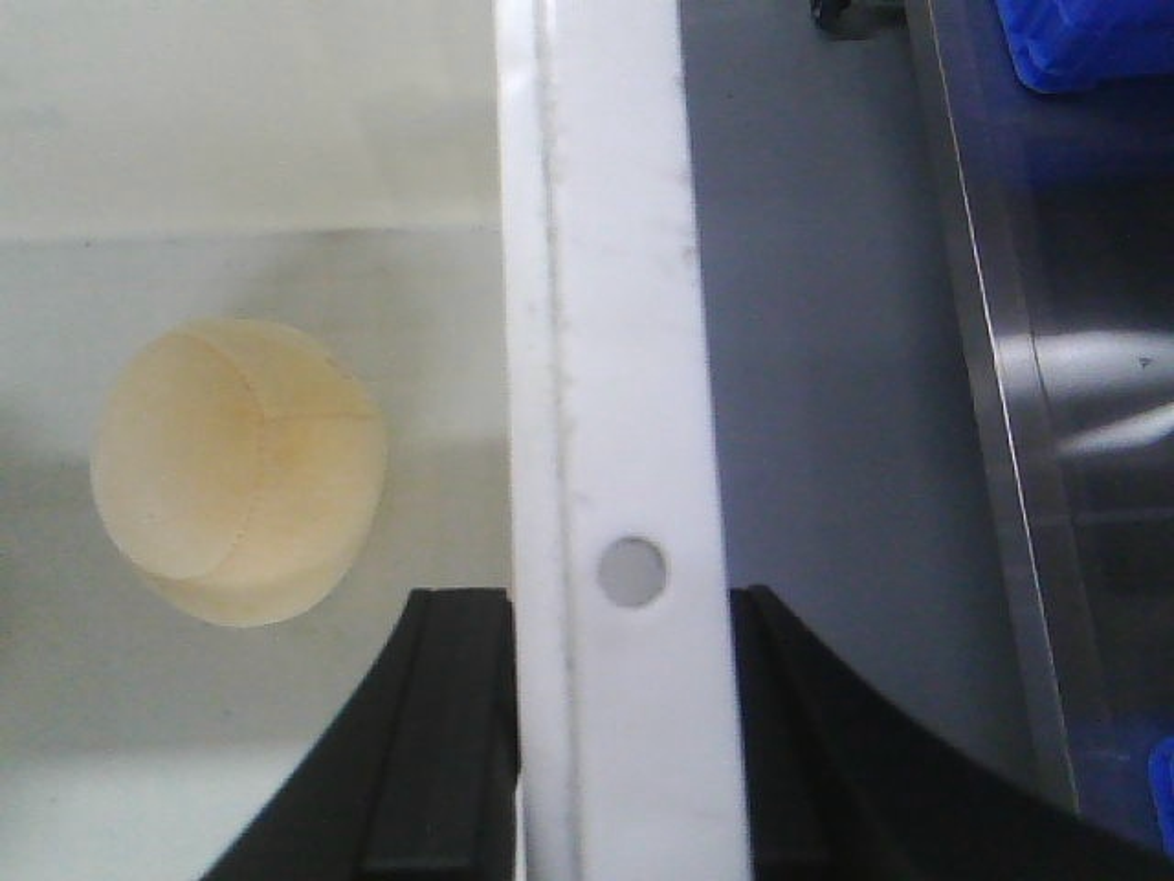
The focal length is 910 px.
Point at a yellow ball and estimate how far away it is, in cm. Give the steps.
Position in the image: (239, 463)
Opposite edges: (129, 364), (346, 570)
Size in the image = sqrt((346 - 129)**2 + (570 - 364)**2) = 299 px
True size ~ 8.6 cm
Depth = focal length * true size / size in the image = 910 * 8.6 / 299 = 26.2 cm
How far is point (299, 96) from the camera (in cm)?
23.6
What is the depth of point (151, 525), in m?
0.247
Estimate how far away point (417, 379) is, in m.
0.306
